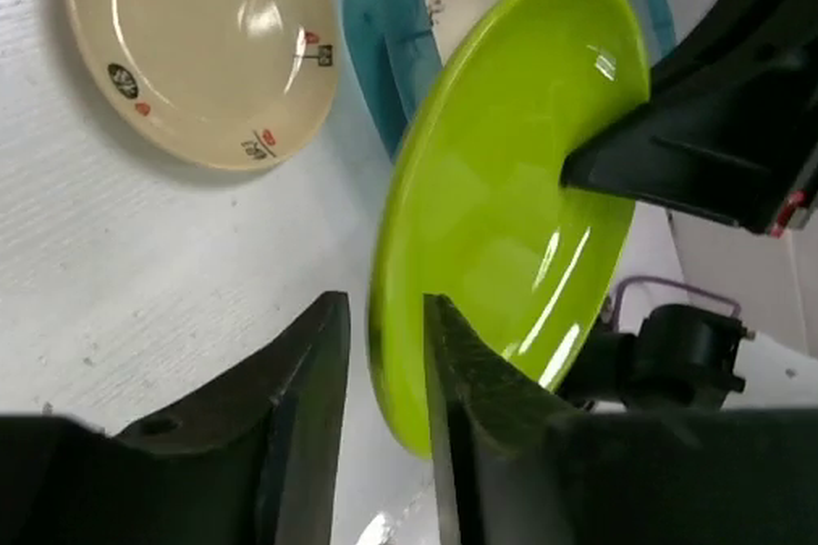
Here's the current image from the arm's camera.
fingertips → the dark-marked cream plate at (201, 8) (centimeters): 23.8
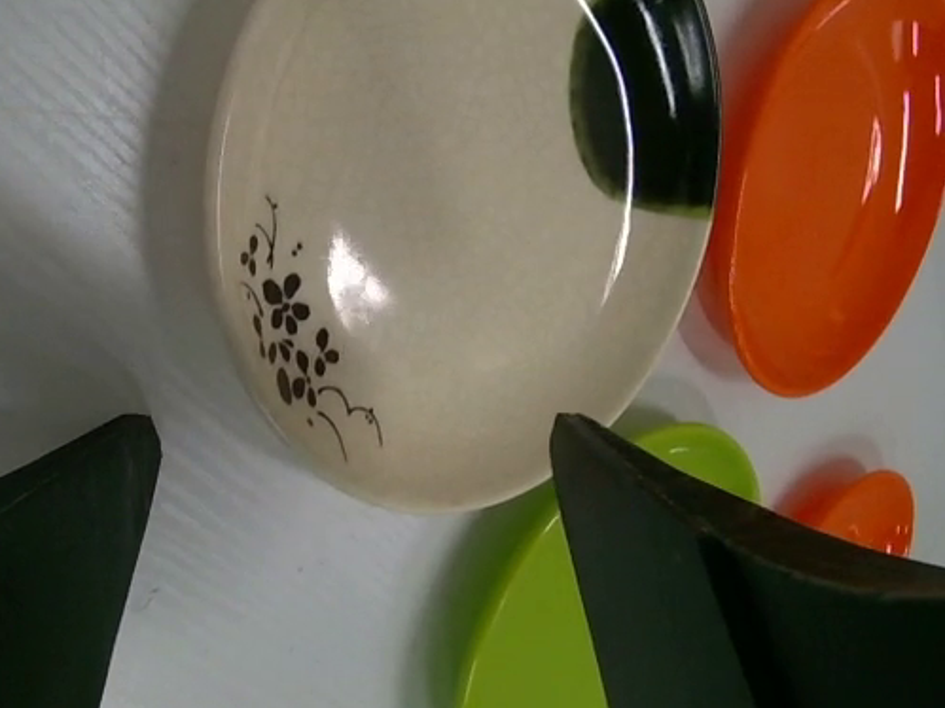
fingertips → the dark-marked cream plate at (430, 205) (centimeters): 5.9
